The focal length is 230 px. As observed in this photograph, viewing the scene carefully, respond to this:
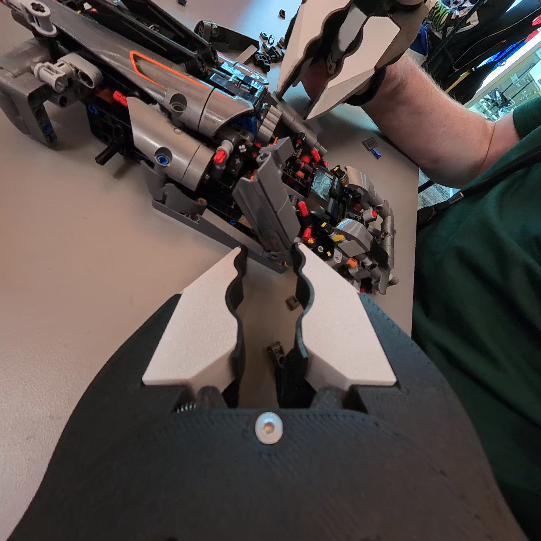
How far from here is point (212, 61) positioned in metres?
0.128

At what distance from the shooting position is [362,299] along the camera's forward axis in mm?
90

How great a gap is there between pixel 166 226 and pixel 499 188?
0.335 m

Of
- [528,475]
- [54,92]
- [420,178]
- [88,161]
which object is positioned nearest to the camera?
[54,92]

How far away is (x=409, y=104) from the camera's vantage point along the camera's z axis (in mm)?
301

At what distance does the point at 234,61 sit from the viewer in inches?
5.41

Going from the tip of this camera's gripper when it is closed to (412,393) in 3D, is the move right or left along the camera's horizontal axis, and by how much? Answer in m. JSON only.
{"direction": "right", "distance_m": 0.037}

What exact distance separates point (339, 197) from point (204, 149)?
0.114 m

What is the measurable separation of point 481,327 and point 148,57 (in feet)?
1.022

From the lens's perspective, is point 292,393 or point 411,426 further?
point 292,393

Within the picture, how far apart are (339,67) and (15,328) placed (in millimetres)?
259

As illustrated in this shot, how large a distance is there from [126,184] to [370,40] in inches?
8.37

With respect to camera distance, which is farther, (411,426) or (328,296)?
(328,296)

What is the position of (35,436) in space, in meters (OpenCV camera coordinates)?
(-0.095, 0.067, 0.092)

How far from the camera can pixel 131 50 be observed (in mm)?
112

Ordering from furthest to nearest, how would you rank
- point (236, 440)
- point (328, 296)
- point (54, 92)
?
point (54, 92) > point (328, 296) > point (236, 440)

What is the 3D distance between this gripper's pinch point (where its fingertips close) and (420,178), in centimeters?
147.8

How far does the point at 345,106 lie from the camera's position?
33.0 centimetres

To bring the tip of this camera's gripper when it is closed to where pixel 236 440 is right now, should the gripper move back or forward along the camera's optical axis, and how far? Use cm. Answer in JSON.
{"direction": "back", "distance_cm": 10.5}

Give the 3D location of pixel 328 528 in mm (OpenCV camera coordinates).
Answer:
(9, 42, 37)

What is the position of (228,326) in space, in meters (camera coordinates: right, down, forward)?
(-0.014, 0.019, 0.078)

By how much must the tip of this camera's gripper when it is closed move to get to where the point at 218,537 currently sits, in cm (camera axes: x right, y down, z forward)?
(-0.8, 5.8, -11.5)

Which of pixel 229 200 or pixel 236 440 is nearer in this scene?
pixel 236 440

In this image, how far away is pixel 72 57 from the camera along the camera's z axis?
11.0cm

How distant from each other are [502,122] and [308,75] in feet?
1.018

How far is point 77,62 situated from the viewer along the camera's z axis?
0.360 feet

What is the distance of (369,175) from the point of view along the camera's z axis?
0.294 meters
